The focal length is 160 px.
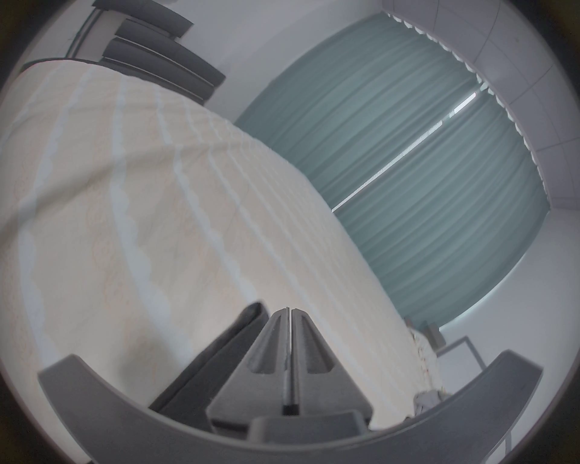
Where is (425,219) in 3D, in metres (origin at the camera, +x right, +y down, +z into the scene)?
(1.200, -0.110, 1.117)

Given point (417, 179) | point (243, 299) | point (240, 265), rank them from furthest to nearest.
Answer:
point (417, 179) → point (240, 265) → point (243, 299)

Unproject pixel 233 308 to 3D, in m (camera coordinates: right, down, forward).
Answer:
(-0.046, 0.063, 0.119)

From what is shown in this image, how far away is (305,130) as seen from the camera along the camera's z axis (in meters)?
1.413

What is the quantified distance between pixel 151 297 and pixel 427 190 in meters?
1.683

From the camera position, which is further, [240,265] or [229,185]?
[229,185]

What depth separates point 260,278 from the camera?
0.166 metres

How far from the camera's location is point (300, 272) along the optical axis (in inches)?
9.46

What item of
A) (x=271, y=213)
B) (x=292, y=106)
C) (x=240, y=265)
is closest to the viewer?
(x=240, y=265)

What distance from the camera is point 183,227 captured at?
0.407 feet

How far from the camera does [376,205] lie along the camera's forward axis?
1.275 metres

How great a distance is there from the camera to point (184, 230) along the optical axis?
12.4 centimetres

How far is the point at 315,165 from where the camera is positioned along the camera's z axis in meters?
1.434

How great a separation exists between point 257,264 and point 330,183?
4.559ft

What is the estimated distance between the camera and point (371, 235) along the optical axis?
52.10 inches

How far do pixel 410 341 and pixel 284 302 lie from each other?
114.8cm

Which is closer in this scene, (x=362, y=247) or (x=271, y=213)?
(x=271, y=213)

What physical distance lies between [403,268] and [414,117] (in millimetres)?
1405

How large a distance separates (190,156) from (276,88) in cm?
199.4

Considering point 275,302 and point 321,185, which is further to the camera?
point 321,185

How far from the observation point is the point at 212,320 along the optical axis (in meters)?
0.098

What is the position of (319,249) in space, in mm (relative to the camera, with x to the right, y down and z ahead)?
(72, 41, 374)

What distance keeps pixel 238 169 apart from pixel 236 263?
0.211 metres
